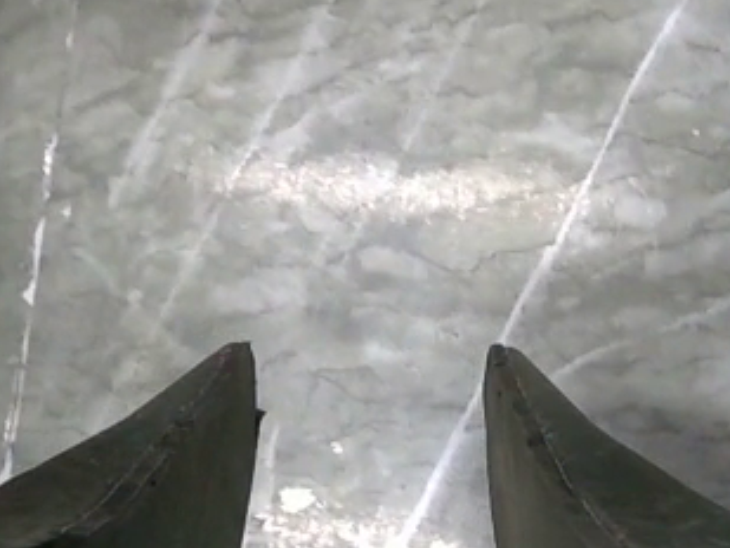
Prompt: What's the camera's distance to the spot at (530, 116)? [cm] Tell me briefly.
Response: Roughly 19.6 cm from the viewpoint.

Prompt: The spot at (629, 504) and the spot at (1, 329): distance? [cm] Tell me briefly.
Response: 20.6 cm

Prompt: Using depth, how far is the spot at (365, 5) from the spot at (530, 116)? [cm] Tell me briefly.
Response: About 4.9 cm, straight-line.

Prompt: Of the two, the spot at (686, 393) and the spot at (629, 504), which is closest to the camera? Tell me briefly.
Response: The nearer one is the spot at (629, 504).

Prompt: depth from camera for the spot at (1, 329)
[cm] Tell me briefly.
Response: Around 25.0 cm.

